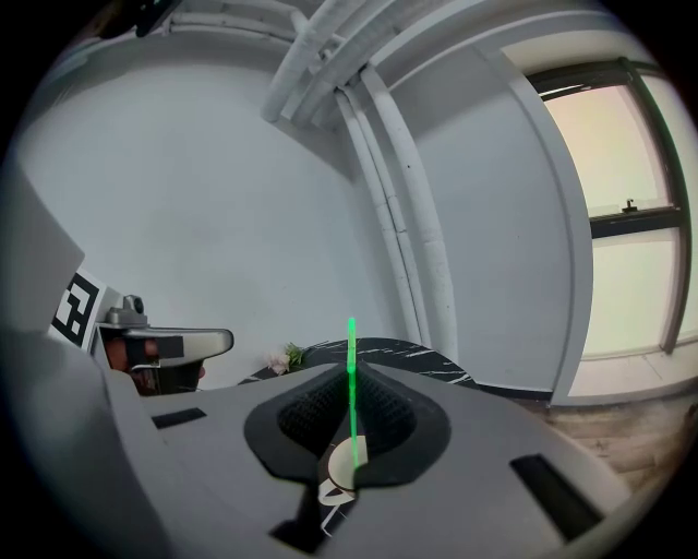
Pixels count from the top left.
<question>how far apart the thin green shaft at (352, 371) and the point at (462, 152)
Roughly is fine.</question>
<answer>Approximately 0.96 m.</answer>
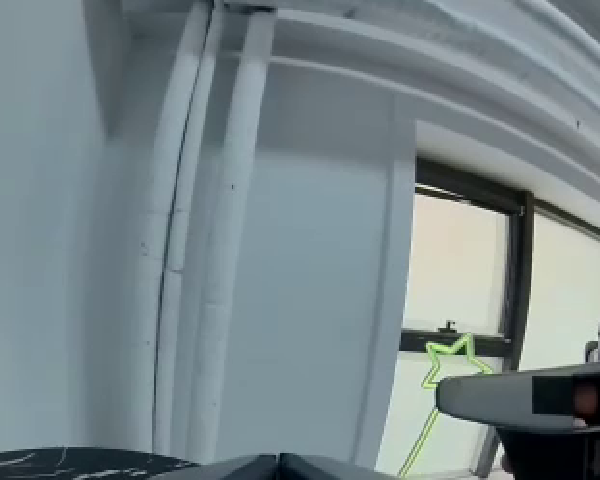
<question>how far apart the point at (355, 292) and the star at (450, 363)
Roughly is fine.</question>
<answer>Approximately 0.84 m.</answer>
